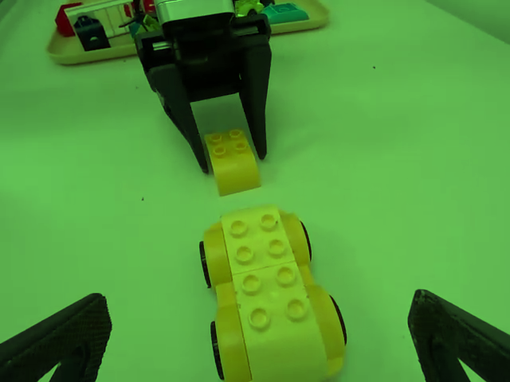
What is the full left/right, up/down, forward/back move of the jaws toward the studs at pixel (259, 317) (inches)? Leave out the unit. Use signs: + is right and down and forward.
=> +0.0, +1.3, +1.1
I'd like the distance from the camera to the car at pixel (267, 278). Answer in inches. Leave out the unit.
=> 5.7
